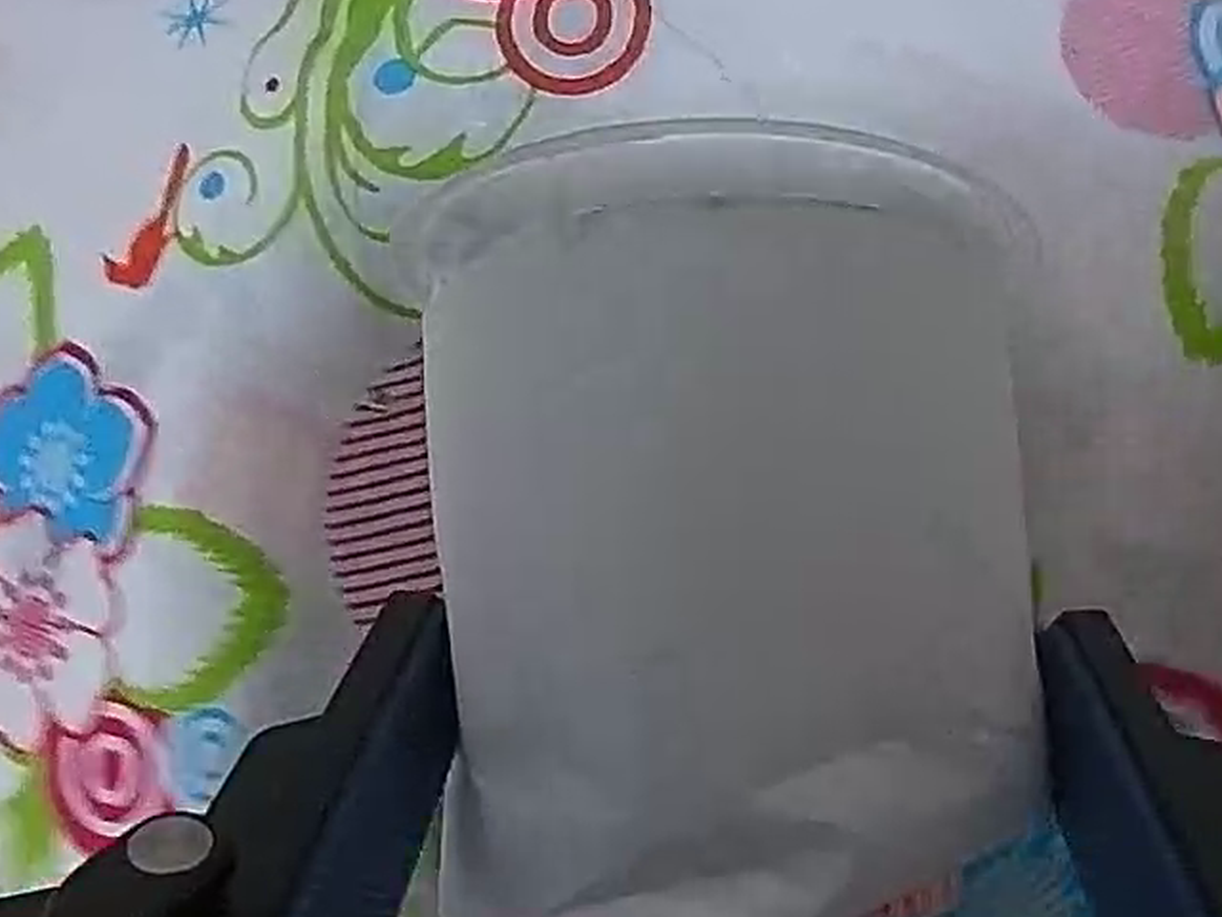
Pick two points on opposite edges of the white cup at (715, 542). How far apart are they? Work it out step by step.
Physical size ~ 5.7 cm
Edges: (438, 553), (1026, 531)
Size in the image = sqrt((1026 - 438)**2 + (553 - 531)**2) = 588 px
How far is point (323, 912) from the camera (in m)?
0.073
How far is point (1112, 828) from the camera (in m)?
0.089
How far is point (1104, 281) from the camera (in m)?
0.190
